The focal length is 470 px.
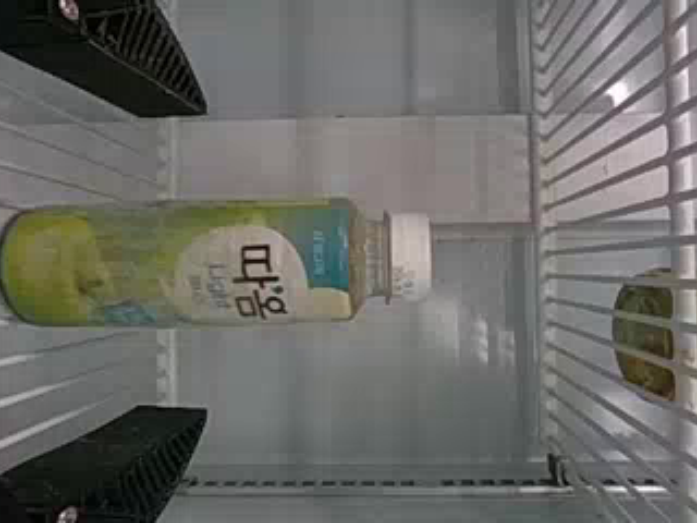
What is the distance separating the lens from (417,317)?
0.36m

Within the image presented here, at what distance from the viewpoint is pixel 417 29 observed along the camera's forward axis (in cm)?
37.3

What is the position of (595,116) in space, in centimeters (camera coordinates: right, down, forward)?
(18.9, -11.1, 34.7)

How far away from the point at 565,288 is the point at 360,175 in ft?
0.59

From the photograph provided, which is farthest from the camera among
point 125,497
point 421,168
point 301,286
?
point 421,168

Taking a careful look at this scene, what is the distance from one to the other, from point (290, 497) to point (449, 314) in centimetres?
17.2

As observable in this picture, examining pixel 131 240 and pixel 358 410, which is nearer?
pixel 131 240

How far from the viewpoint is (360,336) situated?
36.8 centimetres

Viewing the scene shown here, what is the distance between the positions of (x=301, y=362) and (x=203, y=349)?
77mm

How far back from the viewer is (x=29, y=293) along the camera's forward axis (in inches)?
7.72

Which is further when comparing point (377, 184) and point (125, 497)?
point (377, 184)

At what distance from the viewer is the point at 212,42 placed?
1.270ft

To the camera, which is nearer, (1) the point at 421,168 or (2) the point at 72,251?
(2) the point at 72,251

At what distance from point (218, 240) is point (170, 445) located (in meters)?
0.08

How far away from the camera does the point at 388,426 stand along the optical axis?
363mm

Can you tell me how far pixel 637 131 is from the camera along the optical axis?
0.21 meters

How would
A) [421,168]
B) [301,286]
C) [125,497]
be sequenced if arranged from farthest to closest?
[421,168] > [301,286] > [125,497]

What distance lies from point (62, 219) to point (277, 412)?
225 millimetres

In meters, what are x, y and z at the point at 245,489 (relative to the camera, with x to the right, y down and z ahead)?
(-0.071, 0.157, 0.331)

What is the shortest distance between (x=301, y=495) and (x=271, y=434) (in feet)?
0.19

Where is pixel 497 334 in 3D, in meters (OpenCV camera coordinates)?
(0.115, 0.056, 0.358)

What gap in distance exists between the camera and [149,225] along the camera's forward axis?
19.6cm

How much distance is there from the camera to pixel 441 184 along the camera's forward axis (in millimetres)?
357
